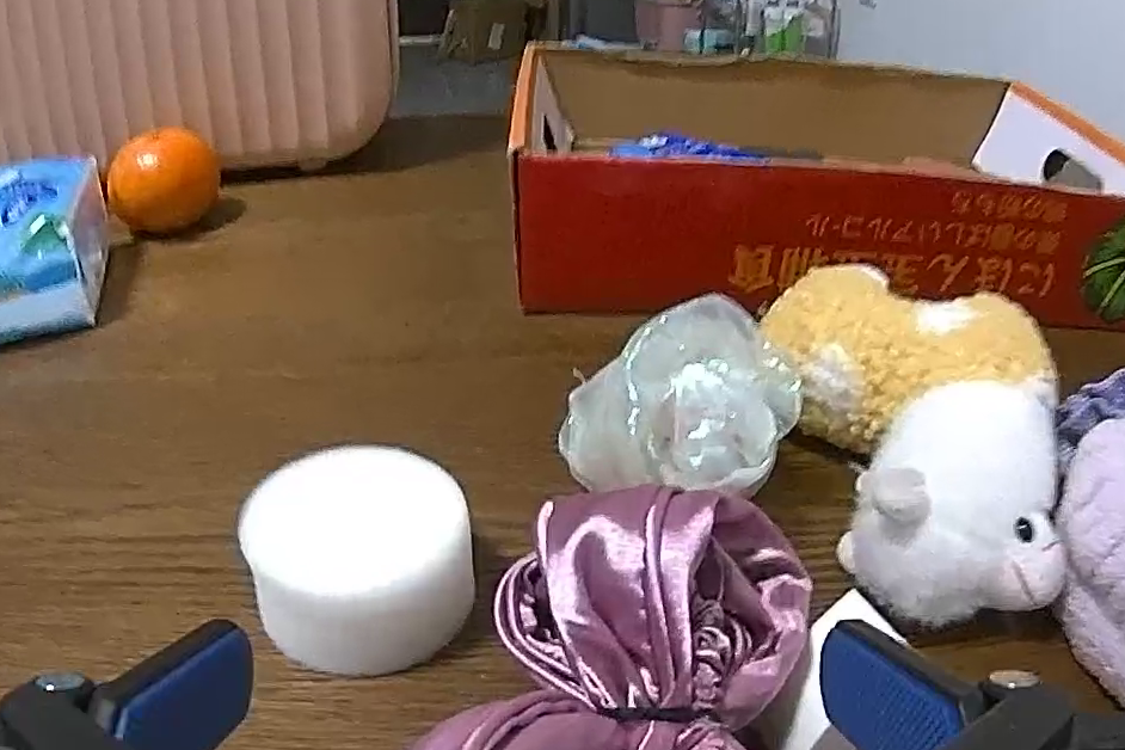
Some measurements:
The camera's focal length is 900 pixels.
Query: If this photo were flipped upside down, would the pink satin scrunchie appear above the white foam cylinder at (360, 554)?
Result: Yes
Query: With zero at the image's left edge, would a horizontal ruler reading at the pink satin scrunchie exceed one at the white foam cylinder at (360, 554)?
Result: Yes
Query: Sweeping the white foam cylinder at (360, 554) closer to the pink satin scrunchie: fingers go on which side of the white foam cylinder at (360, 554), left or right, in the camera view?
Result: Left
Query: Sweeping a ruler's edge top-to-bottom across the picture, which object does it meet first, the pink satin scrunchie or the white foam cylinder at (360, 554)?
Result: The white foam cylinder
